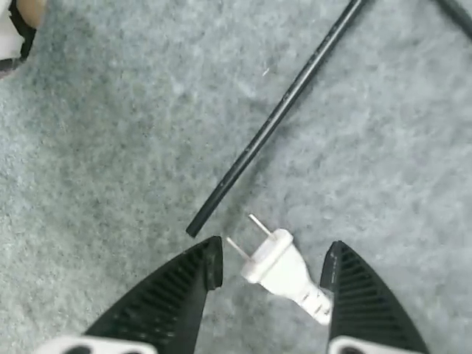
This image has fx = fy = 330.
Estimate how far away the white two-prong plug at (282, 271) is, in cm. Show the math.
Actual span ≈ 2.2 cm
Edge pixels: (271, 292), (296, 248)
Apparent span = √((296 - 271)² + (292 - 248)²) = 51 px
Depth = focal length · actual span / apparent span = 330 · 2.2 / 51 = 14.2 cm
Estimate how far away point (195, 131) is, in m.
0.147
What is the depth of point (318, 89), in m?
0.130
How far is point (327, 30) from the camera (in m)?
0.124
